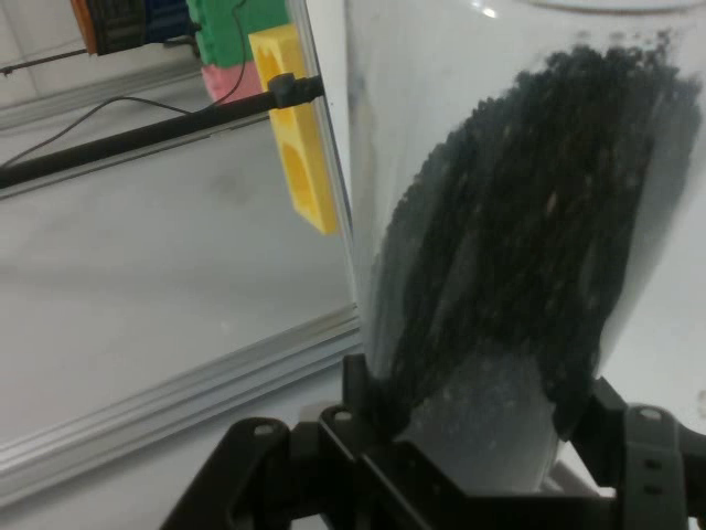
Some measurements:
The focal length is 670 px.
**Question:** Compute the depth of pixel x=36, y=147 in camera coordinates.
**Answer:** 257.4 cm

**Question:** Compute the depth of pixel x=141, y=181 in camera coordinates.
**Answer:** 189.3 cm

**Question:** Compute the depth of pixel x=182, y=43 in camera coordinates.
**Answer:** 335.3 cm

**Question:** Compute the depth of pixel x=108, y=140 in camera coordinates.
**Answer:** 73.8 cm

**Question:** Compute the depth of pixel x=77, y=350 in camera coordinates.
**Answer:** 121.6 cm

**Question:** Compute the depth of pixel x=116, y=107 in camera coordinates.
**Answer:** 293.4 cm

